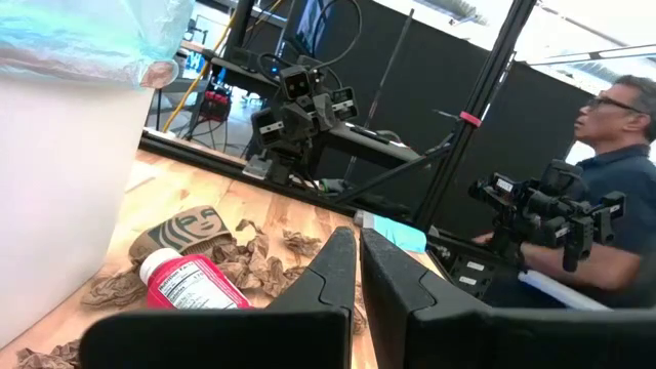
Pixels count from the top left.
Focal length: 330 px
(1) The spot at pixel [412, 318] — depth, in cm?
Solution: 6.1 cm.
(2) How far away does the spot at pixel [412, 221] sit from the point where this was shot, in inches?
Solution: 33.9 in.
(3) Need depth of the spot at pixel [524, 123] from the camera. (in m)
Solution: 2.665 m.
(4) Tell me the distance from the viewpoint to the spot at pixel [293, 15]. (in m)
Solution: 1.082 m.
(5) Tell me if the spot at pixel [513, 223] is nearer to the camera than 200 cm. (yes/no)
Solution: Yes.
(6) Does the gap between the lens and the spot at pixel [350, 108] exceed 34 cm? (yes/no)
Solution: Yes.
